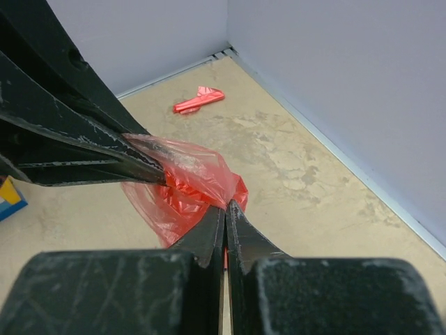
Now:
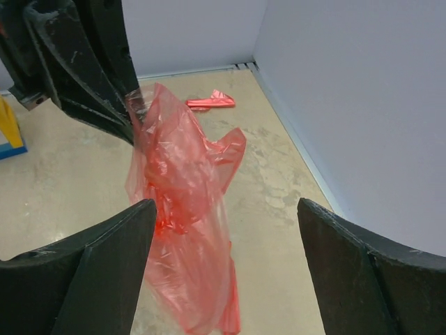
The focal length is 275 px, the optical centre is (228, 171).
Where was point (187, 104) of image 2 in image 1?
[175, 109]
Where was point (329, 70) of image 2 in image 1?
[313, 32]
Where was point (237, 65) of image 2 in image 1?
[214, 55]
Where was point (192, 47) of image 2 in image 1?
[164, 49]
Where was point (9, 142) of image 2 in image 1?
[6, 200]
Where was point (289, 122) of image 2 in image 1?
[284, 98]
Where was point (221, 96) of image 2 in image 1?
[207, 91]
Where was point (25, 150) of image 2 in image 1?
[25, 203]
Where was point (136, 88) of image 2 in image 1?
moved
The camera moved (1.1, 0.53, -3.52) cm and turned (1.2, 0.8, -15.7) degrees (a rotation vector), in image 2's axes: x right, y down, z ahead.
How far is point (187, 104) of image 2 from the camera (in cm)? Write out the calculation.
In image 1: (175, 109)
Lens distortion: small
Corrected for the turn = (175, 109) rotated by (-1.2, -0.8, 15.7) degrees = (189, 102)
Disparity in x = 189 - 187 = 2 px, too small to triangulate
Depth ~ 65.3 cm
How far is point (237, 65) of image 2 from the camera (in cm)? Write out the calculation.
In image 1: (214, 55)
Lens distortion: small
Corrected for the turn = (214, 55) rotated by (-1.2, -0.8, 15.7) degrees = (241, 62)
Disparity in x = 241 - 237 = 4 px, too small to triangulate
Depth ~ 80.5 cm
